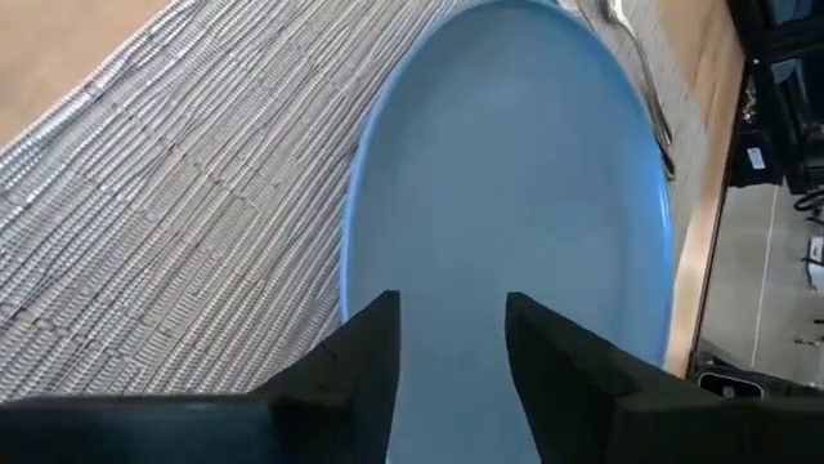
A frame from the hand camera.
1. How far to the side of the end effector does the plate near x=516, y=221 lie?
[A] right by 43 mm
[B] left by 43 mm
A
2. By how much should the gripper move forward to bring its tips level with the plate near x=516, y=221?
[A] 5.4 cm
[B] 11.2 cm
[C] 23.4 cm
B
